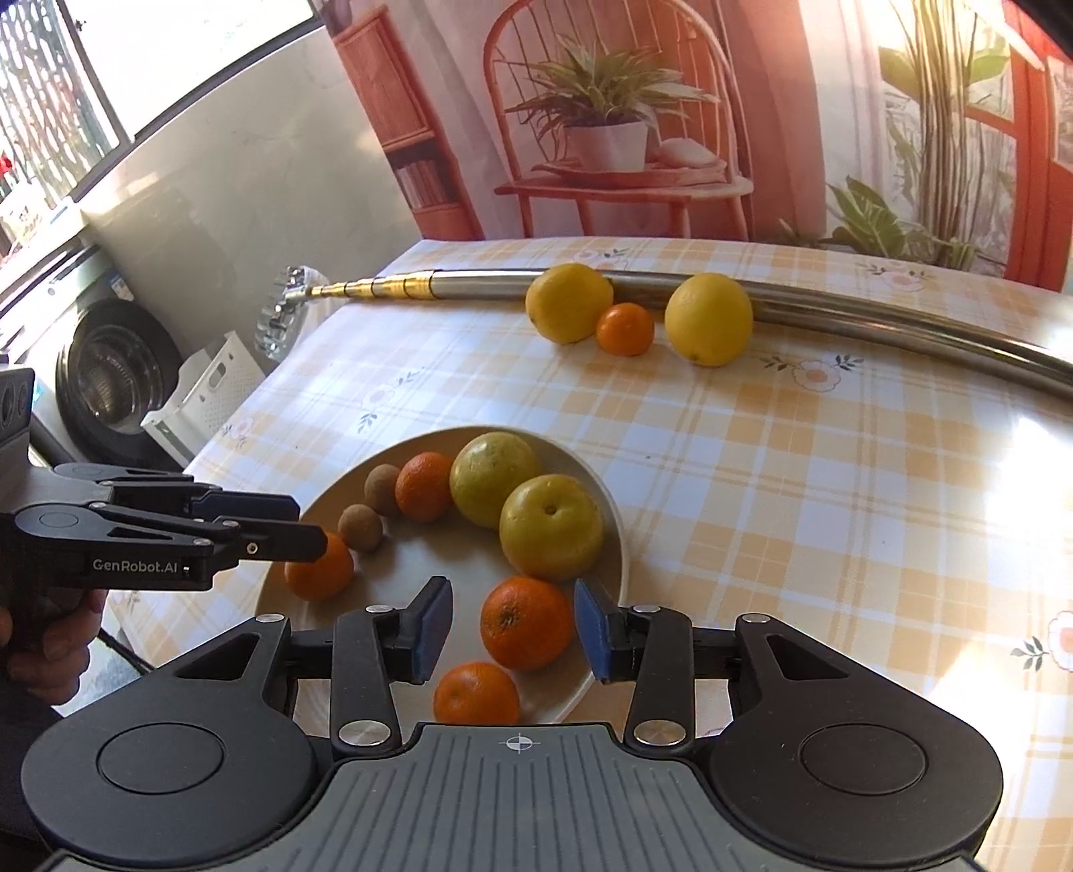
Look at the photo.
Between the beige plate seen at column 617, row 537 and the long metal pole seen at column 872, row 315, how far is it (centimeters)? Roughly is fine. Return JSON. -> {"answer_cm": 23}
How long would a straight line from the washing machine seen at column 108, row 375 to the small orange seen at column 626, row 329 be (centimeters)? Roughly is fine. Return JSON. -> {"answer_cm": 156}
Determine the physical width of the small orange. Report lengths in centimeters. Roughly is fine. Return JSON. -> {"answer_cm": 4}
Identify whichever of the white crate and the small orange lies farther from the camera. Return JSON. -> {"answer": "white crate"}
